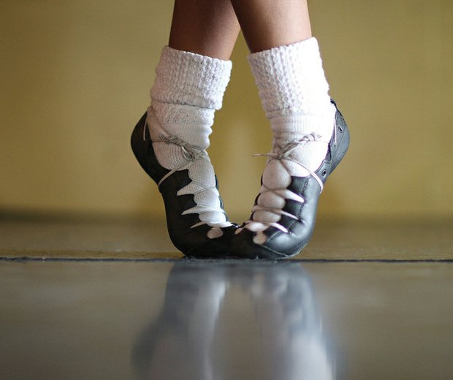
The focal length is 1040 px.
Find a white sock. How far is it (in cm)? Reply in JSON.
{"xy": [291, 116], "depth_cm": 122.3}
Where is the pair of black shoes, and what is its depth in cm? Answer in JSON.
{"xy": [246, 238], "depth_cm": 114.2}
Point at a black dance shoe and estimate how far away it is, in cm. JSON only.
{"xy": [294, 206], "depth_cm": 119.4}
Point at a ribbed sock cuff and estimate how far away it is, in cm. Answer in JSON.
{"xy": [191, 79], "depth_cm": 128.9}
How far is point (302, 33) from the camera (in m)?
1.219
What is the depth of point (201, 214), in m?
1.236
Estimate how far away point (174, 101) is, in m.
1.296
